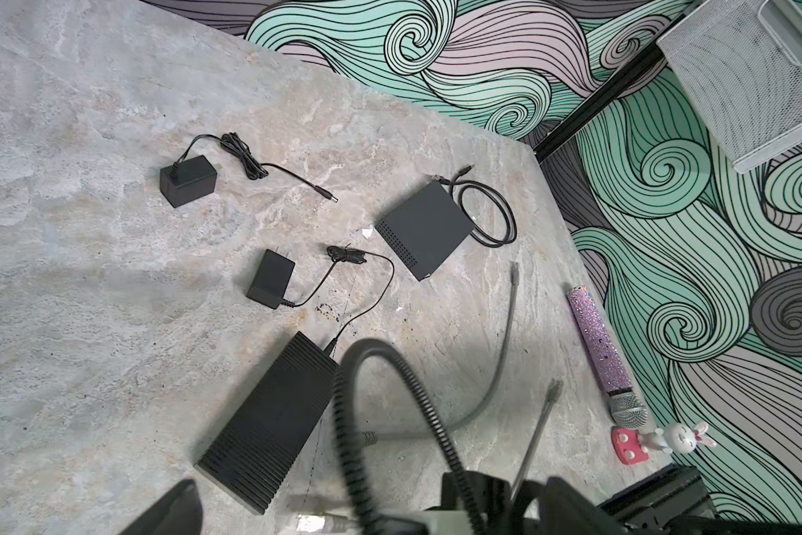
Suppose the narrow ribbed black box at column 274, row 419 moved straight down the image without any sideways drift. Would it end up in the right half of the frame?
no
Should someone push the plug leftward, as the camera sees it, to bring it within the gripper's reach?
no
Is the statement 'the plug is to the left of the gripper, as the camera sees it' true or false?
true
